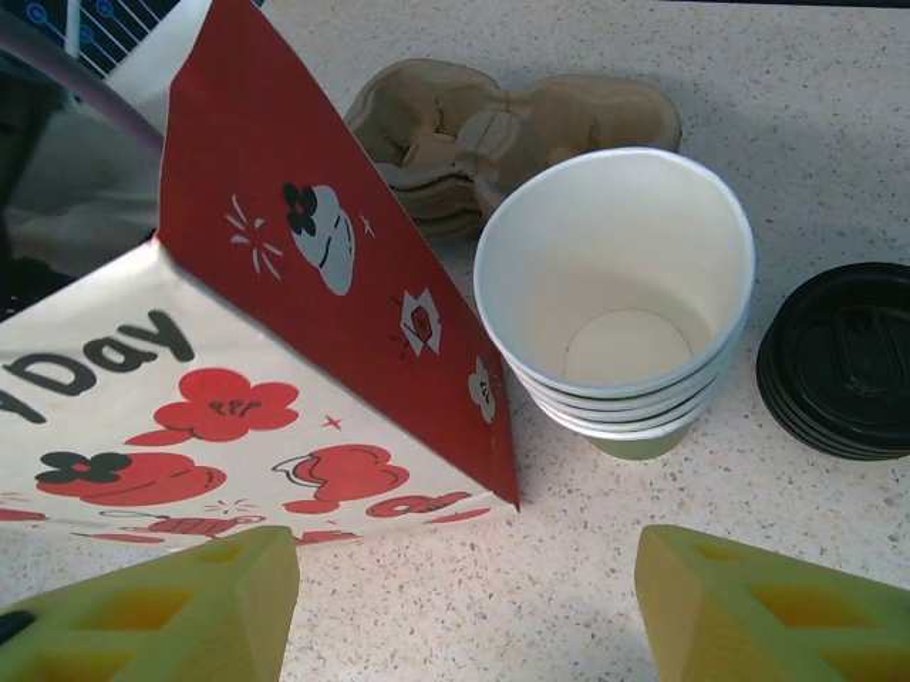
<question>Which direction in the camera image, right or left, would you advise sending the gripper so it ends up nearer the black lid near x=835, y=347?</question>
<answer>right</answer>
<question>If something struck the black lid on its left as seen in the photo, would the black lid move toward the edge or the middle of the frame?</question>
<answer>the edge</answer>
